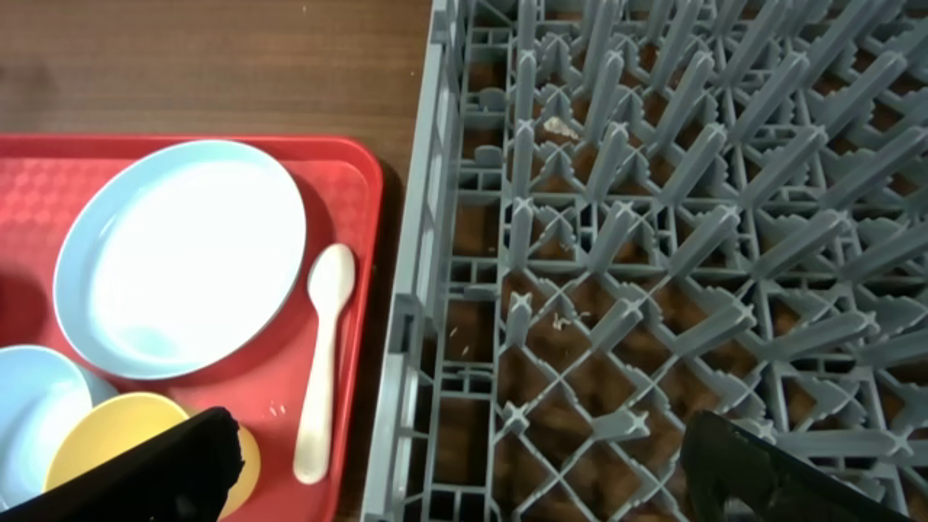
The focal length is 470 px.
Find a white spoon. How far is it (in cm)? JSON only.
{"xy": [329, 284], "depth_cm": 32.6}
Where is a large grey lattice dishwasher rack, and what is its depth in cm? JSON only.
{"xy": [624, 109], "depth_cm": 35.0}
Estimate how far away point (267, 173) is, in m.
0.365
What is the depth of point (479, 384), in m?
0.295
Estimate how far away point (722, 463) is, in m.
0.081
